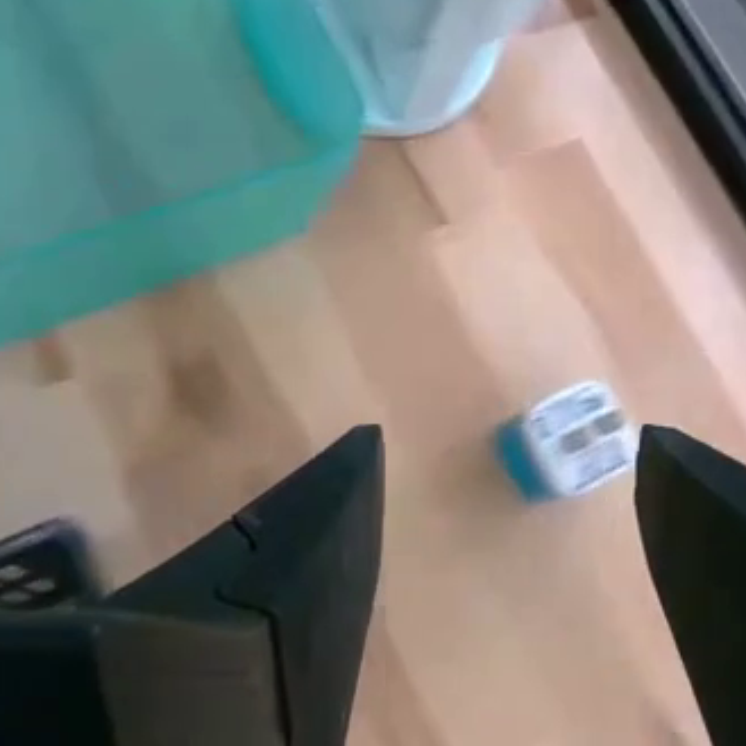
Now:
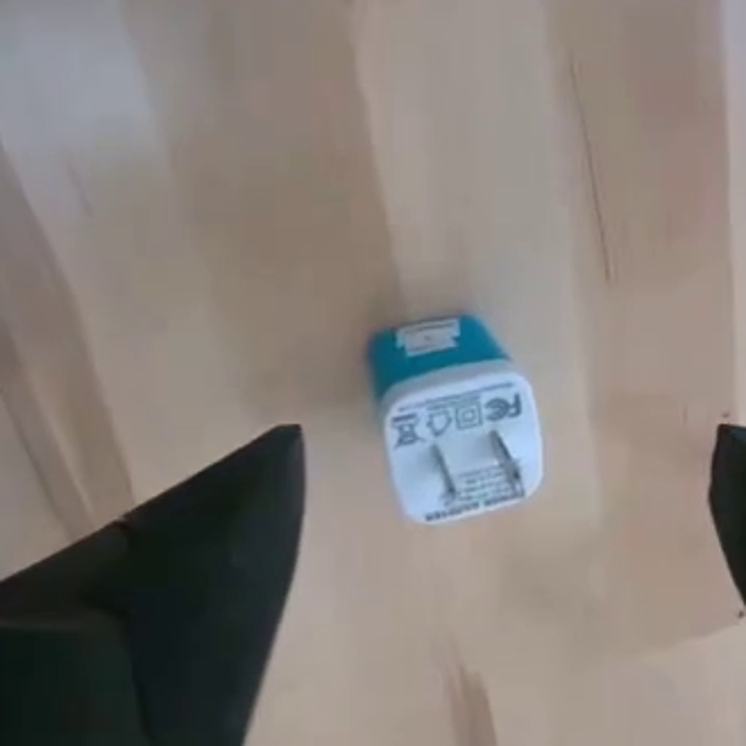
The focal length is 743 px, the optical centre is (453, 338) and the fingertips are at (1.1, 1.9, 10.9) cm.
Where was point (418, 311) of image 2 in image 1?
[526, 408]
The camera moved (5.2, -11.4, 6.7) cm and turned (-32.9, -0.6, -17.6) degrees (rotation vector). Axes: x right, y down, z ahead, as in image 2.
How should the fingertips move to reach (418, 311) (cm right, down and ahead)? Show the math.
Match in image 1: (526, 408)
Lens distortion: small
Without the rotation = (526, 408) rotated by (32.9, 0.6, 17.6) degrees = (587, -17)
Shift in y = -17 - 311 = -328 px
Pixels from centre = -17 - 338 = -355 px
Depth = (focal length × move down - pixels from centre × move ahead) / shift = (743 × (-11.4) - (-355) × 6.7) / (-328) = (-8470.2 - (-2378.5)) / (-328) = -6091.7 / (-328) = 18.6 cm
Right of the camera = (x - centre x) × depth / focal length = (418 - 453) × 18.6 / 743 = -0.9 cm
Down from the camera = (y - centre y) × depth / focal length = (311 - 338) × 18.6 / 743 = -0.7 cm
From the fingertips = (right, down, depth) - fingertips = (-0.9, -0.7, 18.6) - (1.1, 1.9, 10.9) = (-2.0, -2.6, 7.7) cm
If I closed now, would that point be between the fingertips? no
